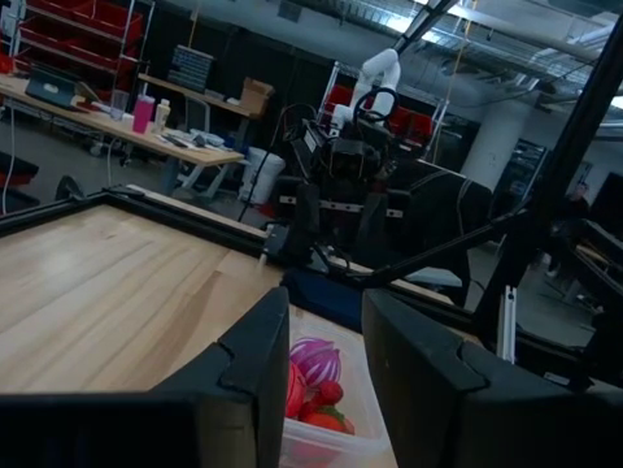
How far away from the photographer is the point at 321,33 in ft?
15.287

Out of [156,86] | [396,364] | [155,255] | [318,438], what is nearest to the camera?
[396,364]

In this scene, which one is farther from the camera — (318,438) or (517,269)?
(517,269)

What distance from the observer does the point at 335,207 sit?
1.963 feet

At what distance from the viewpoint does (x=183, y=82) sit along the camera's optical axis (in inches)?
166.30

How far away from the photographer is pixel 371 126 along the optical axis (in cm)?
63.9

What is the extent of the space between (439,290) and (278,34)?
402.1cm

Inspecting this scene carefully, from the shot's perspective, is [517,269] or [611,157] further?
[611,157]

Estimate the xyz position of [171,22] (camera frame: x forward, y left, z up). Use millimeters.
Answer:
(4351, 1478, 2227)

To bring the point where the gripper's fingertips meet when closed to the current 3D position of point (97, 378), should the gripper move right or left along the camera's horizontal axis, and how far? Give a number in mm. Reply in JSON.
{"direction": "left", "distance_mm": 183}

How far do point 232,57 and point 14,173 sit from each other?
2709 millimetres

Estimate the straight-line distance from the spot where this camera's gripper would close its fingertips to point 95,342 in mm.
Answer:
352

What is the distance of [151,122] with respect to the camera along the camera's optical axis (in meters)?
2.280

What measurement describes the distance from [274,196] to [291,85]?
4.171m

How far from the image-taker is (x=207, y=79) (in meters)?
4.292

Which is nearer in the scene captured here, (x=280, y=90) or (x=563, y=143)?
(x=563, y=143)

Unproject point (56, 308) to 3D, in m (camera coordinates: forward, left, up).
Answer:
(0.406, 0.257, -0.075)

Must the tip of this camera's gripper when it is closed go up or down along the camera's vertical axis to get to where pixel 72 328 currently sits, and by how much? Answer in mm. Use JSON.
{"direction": "down", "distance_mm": 70}

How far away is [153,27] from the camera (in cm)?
433.0

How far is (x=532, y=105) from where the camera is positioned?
4872mm

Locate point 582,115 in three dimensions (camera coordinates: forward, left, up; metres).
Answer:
(0.682, -0.425, 0.187)

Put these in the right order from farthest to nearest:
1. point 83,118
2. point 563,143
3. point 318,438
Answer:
1. point 83,118
2. point 563,143
3. point 318,438

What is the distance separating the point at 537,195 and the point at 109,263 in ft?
2.216

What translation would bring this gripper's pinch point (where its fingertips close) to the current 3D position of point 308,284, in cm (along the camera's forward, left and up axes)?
(58.4, 1.1, -6.2)

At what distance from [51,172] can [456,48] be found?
4.257 metres

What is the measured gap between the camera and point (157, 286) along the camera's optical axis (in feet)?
1.734

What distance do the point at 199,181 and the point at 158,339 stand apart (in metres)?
3.261
